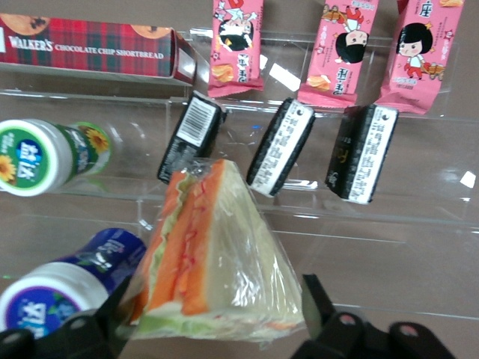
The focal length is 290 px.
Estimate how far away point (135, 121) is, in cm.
35.3
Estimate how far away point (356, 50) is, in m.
0.270
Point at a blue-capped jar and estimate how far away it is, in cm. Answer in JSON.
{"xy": [60, 289], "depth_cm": 14.6}
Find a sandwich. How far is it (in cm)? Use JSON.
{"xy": [217, 258], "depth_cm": 13.9}
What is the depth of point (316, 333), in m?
0.110
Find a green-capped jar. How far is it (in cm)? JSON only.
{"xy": [42, 157], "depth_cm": 19.9}
